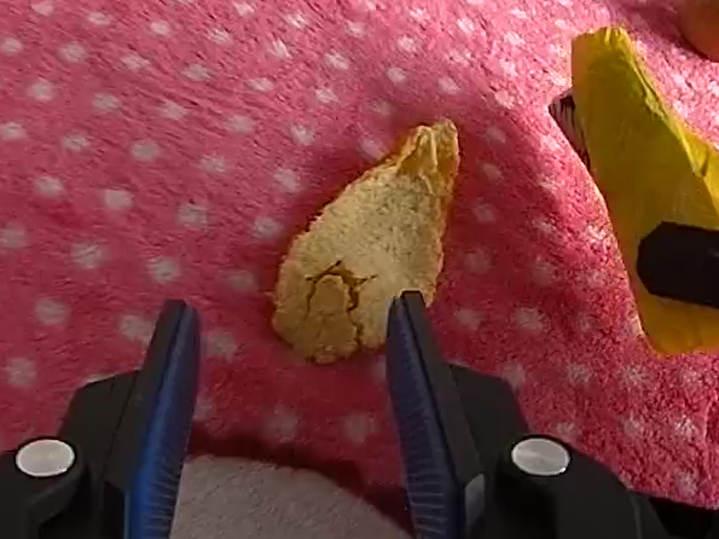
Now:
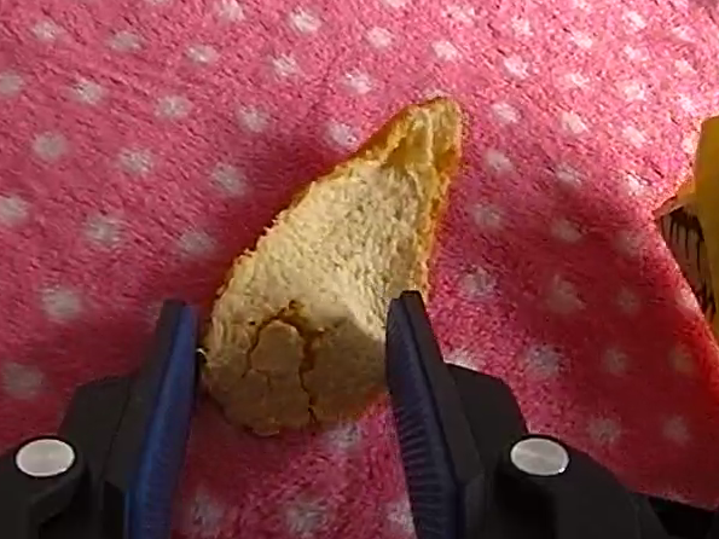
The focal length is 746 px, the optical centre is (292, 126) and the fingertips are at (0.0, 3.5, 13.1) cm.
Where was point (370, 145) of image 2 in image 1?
[390, 155]
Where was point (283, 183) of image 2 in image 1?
[327, 183]
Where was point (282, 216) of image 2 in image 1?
[327, 208]
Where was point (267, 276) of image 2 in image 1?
[318, 247]
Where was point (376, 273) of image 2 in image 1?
[401, 249]
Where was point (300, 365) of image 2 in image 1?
[347, 305]
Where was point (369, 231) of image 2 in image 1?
[393, 220]
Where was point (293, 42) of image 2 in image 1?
[329, 77]
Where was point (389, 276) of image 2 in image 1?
[411, 251]
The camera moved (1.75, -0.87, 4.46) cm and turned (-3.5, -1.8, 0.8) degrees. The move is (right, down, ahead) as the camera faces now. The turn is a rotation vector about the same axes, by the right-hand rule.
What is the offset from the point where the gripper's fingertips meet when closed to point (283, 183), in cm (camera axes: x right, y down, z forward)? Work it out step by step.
Same point in image 1: (327, 183)
Lens distortion: small
With the camera's turn undone = (327, 183) rotated by (3.5, 1.8, -0.8) degrees = (351, 137)
Disparity in x = 351 − 283 = 68 px
Pixels from centre = 351 − 292 = 59 px
Depth = (focal length × move right − pixels from centre × move ahead) / disparity = (746 × 1.75 − 59 × 4.46) / 68 = (1305.5 − 263.14) / 68 = 1042.36 / 68 = 15.3 cm
Right of the camera = (x − centre x) × depth / focal length = (283 − 292) × 15.3 / 746 = -0.2 cm
Down from the camera = (y − centre y) × depth / focal length = (183 − 126) × 15.3 / 746 = 1.2 cm
From the fingertips = (right, down, depth) − fingertips = (-0.2, 1.2, 15.3) − (0.0, 3.5, 13.1) = (-0.2, -2.3, 2.2) cm
Would the fingertips close on that exact spot? no
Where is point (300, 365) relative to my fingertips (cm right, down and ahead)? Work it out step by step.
Same point in image 1: (347, 305)
Lens distortion: small
With the camera's turn undone = (347, 305) rotated by (3.5, 1.8, -0.8) degrees = (372, 257)
Disparity in y = 257 − 365 = -108 px
Pixels from centre = 257 − 126 = 131 px
Depth = (focal length × move down − pixels from centre × move ahead) / disparity = (746 × (-0.87) − 131 × 4.46) / (-108) = (-649.02 − 584.26) / (-108) = -1233.28 / (-108) = 11.4 cm
Right of the camera = (x − centre x) × depth / focal length = (300 − 292) × 11.4 / 746 = 0.1 cm
Down from the camera = (y − centre y) × depth / focal length = (365 − 126) × 11.4 / 746 = 3.7 cm
From the fingertips = (right, down, depth) − fingertips = (0.1, 3.7, 11.4) − (0.0, 3.5, 13.1) = (0.1, 0.2, -1.7) cm
Would the fingertips close on that exact spot? yes
